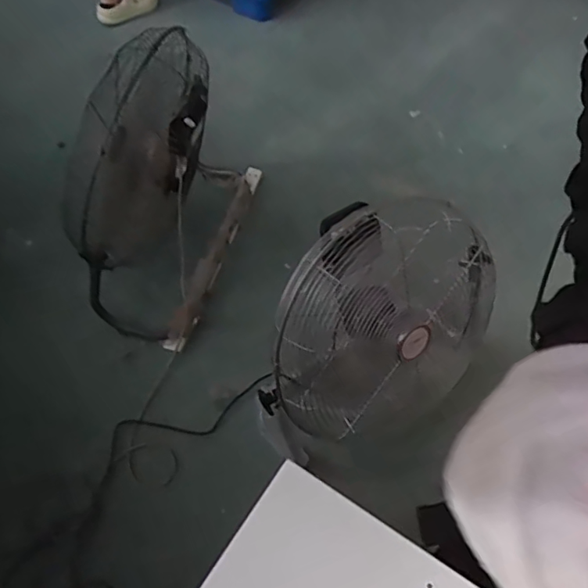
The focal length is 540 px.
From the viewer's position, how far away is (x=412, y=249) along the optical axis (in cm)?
104.5

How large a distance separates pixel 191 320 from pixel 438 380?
57.9 cm

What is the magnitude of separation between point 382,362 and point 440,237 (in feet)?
0.885

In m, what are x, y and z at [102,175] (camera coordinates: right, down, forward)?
(-0.349, -0.217, 0.990)

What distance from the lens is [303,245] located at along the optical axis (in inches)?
63.49

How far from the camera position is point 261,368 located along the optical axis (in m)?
1.224

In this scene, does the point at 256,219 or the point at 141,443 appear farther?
the point at 256,219

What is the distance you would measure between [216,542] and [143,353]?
0.462 meters

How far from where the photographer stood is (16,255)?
1279 millimetres

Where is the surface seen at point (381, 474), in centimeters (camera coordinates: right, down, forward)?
(17.6, 36.5, 109.6)

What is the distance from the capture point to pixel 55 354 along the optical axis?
1266mm

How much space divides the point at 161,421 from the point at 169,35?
30.69 inches

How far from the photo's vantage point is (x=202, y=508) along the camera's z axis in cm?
107.8

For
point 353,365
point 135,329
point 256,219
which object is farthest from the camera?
point 256,219

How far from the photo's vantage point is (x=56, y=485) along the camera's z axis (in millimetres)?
1059

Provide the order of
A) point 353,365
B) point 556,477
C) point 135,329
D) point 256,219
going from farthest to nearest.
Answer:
point 256,219, point 135,329, point 353,365, point 556,477

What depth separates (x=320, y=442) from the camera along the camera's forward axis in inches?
43.07

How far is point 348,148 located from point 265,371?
0.877 meters

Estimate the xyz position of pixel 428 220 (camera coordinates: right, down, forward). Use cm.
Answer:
(25.4, -13.9, 102.8)

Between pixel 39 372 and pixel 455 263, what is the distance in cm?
96.8

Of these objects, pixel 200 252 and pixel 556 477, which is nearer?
pixel 556 477

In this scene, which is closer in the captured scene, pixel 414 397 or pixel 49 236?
pixel 414 397
